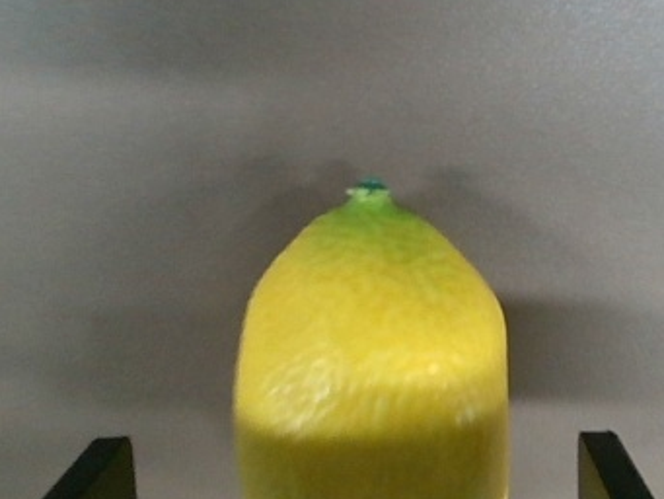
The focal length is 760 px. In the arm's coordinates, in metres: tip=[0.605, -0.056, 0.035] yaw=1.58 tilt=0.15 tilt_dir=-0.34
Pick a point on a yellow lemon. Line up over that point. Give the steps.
Yellow lemon: pixel (370, 400)
Going straight down, the gripper lands at: (358, 443)
Gap right in the picture ≈ 0.005 m
Gap up in the picture ≈ 0.027 m
Picture right, in the arm's axes = (cos(yaw), sin(yaw)) = (cos(1.58), sin(1.58)) = (-0.009, 1.000)
Picture up, in the arm's axes = (-sin(yaw), cos(yaw)) = (-1.000, -0.009)
Move = gap right × picture right + gap up × picture up = 0.005 × (-0.009, 1.000) + 0.027 × (-1.000, -0.009) = (-0.027, 0.005) m
New position = tip + move = (0.605, -0.056) + (-0.027, 0.005) = (0.578, -0.051) m
Distance to move = √((-0.027)² + 0.005²) = 0.027 m
Lined up to begin with (within 0.02 m)? 0.027 ≥ 0.02, so no
